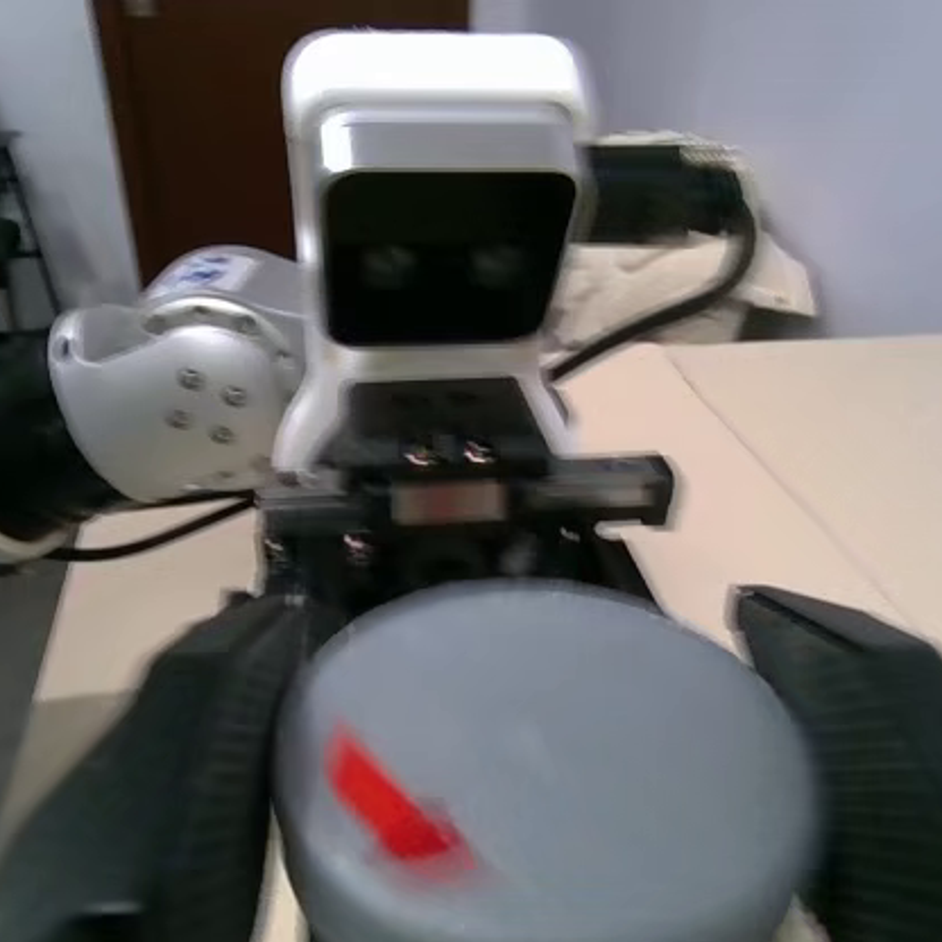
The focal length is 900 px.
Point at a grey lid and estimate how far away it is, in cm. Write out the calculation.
Position in the image: (617, 775)
Endpoints: (279, 803), (814, 803)
Apparent size = 814 - 279 = 535 px
True size: about 4.4 cm
Distance = focal length * true size / apparent size = 900 * 4.4 / 535 = 7.4 cm
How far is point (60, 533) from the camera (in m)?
0.28
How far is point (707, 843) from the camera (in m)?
0.07
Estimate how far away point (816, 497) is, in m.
0.54
